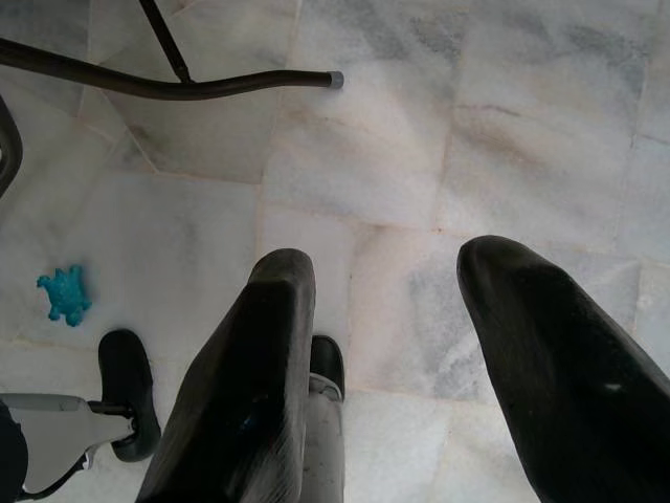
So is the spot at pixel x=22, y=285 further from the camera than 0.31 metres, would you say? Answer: yes
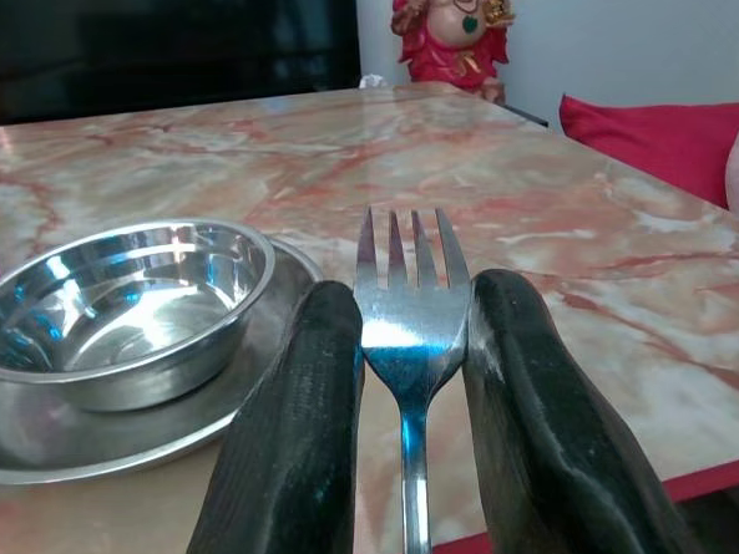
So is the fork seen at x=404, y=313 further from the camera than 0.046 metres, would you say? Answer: yes
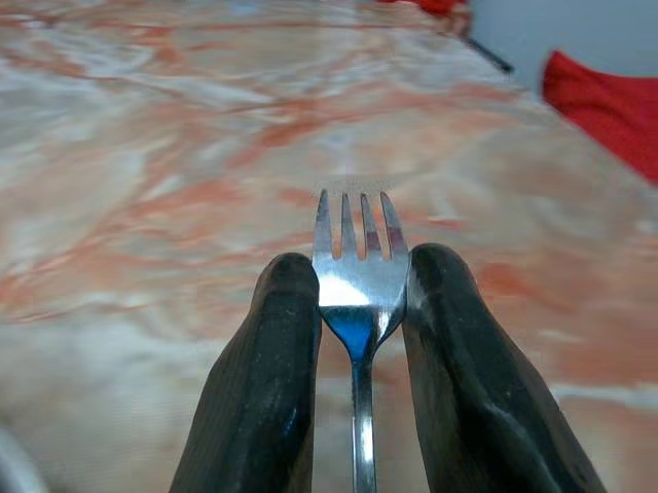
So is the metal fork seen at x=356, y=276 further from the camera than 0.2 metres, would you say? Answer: no
